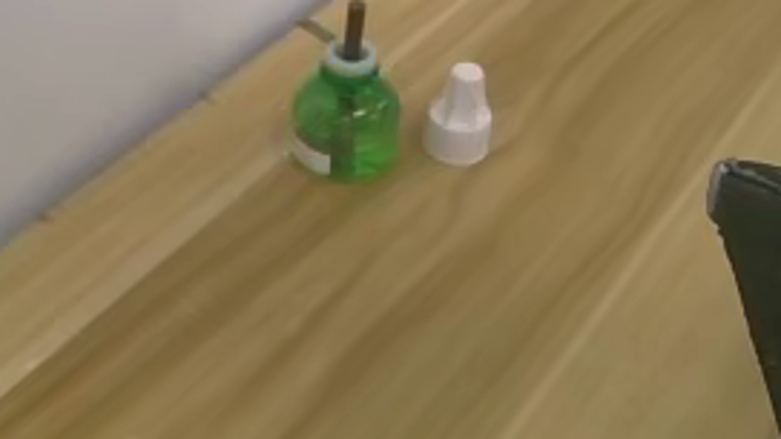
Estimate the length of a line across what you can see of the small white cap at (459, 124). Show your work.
Actual span ≈ 4.3 cm
Edges: (459, 64), (459, 164)
Span in pixels = 164 − 64 = 100 px
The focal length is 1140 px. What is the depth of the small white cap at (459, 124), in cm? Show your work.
Distance from the camera = focal length × actual span / span in pixels = 1140 × 4.3 / 100 = 49.0 cm
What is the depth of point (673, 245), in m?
0.447
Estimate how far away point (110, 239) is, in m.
0.464
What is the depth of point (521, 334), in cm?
41.6
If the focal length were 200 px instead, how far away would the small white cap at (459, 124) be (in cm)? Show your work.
Distance from the camera = focal length × actual span / span in pixels = 200 × 4.3 / 100 = 8.6 cm
